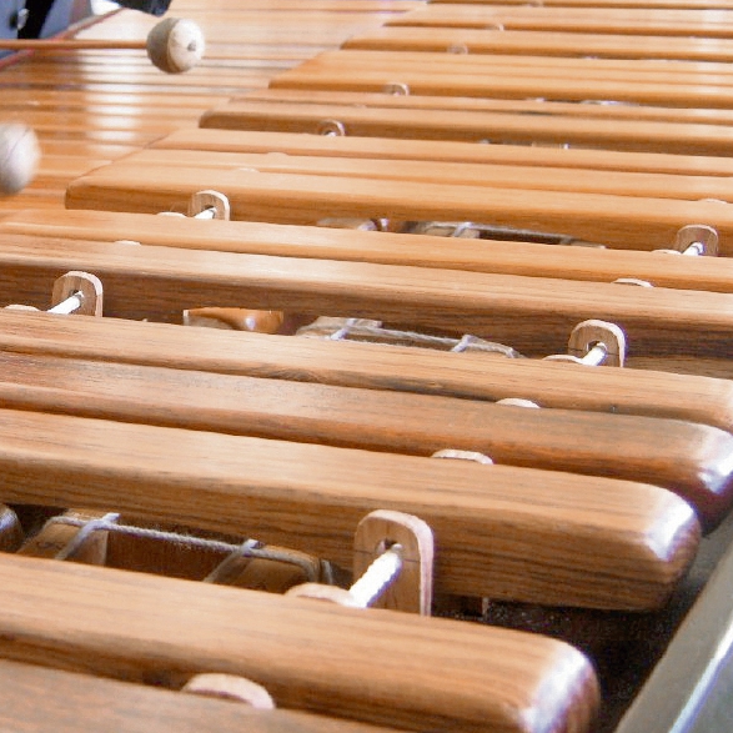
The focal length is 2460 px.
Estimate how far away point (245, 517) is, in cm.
83.9
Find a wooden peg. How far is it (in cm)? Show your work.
Position in the image: (407, 552)
Opposite edges: (376, 512), (423, 613)
Size in the image = sqrt((423 - 376)^2 + (613 - 512)^2) = 111 px
Physical size ≈ 3.7 cm
Distance = focal length * physical size / size in the image = 2460 * 3.7 / 111 = 82.0 cm
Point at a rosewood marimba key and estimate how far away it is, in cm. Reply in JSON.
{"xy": [200, 483], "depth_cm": 84.1}
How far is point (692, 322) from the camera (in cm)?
96.8
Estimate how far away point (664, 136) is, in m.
1.246
